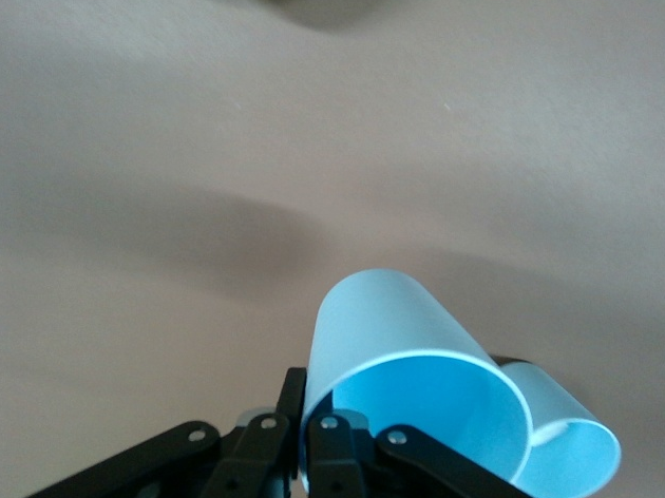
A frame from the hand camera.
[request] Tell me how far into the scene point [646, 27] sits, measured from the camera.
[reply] about 26.4 cm
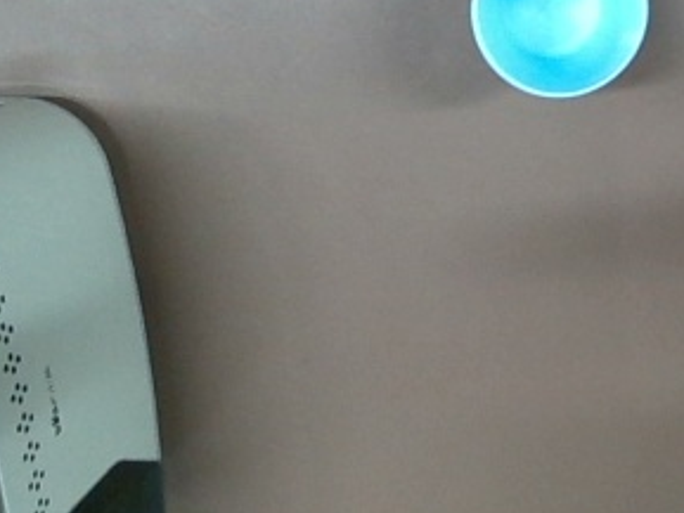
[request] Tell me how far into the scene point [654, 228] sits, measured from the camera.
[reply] about 48.7 cm
